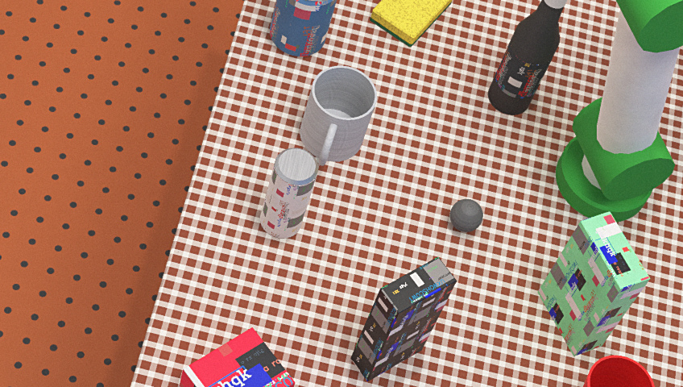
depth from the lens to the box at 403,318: 6 ft.
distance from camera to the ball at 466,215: 6 ft.
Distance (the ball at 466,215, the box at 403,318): 1 ft.
